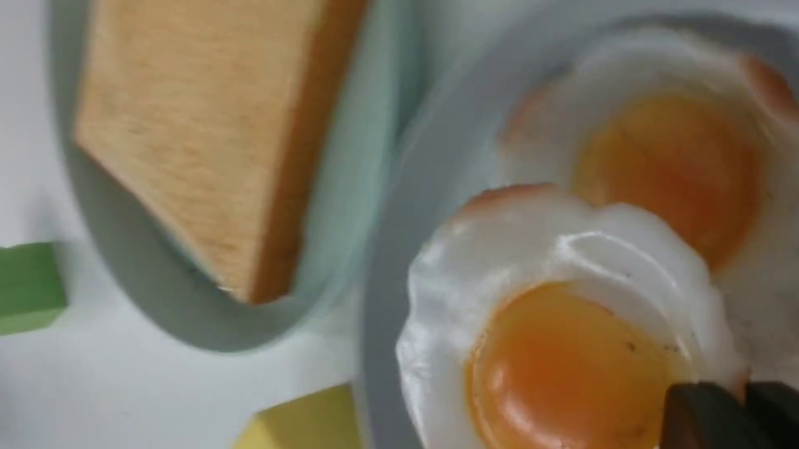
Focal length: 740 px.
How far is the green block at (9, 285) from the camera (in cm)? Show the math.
Actual size ≈ 4.2 cm
Endpoints: (3, 248), (18, 332)
Size in pixels = √((18 - 3)² + (332 - 248)²) = 85 px
Depth = focal length × actual size / size in pixels = 740 × 4.2 / 85 = 36.6 cm
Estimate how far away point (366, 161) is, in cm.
21.8
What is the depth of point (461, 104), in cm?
17.5
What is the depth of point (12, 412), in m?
0.425
